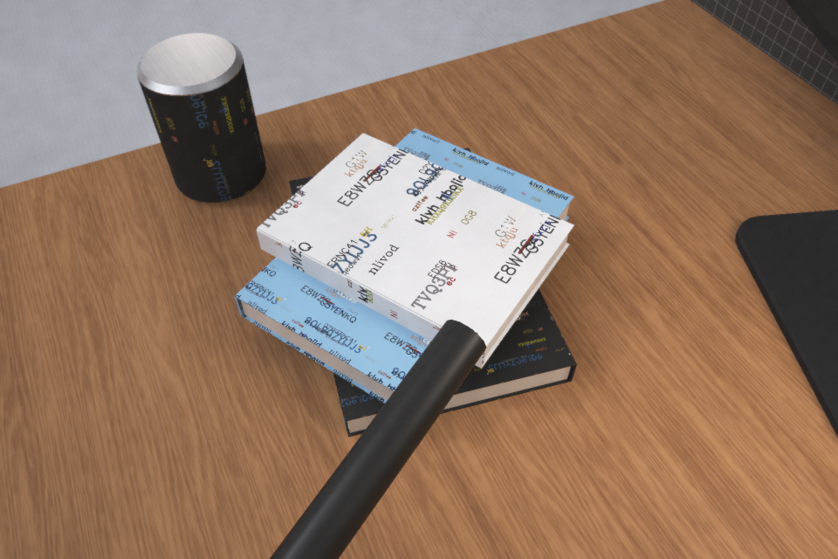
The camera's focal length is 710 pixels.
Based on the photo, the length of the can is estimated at 12 centimetres.
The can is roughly 7 centimetres across.
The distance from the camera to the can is 50 centimetres.
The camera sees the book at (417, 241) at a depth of 46 centimetres.
